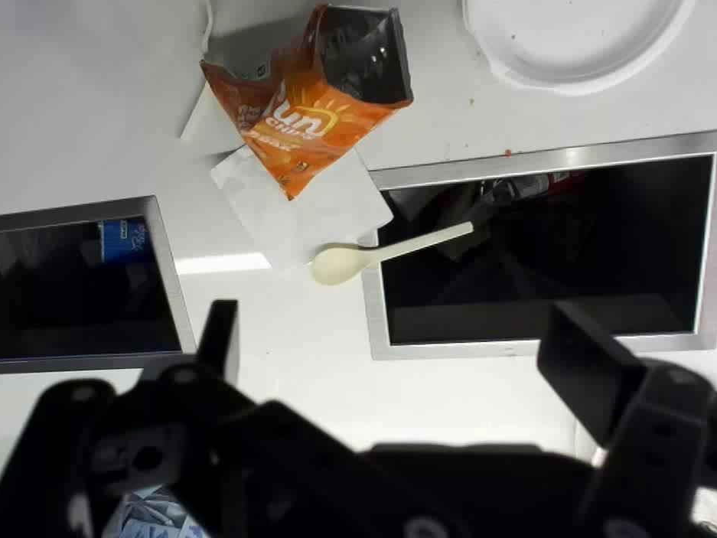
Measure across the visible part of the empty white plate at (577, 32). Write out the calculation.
Real span ≈ 13.1 cm
Opposite edges: (475, 41), (671, 41)
Span in pixels = 671 - 475 = 196 px
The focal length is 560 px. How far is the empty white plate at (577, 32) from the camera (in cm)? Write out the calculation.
Distance from the camera = focal length × real span / span in pixels = 560 × 13.1 / 196 = 37.4 cm
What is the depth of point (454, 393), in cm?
54.2
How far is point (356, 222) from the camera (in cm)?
49.2
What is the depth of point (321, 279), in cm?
51.7
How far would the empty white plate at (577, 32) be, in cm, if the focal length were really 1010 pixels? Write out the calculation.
Distance from the camera = focal length × real span / span in pixels = 1010 × 13.1 / 196 = 67.5 cm
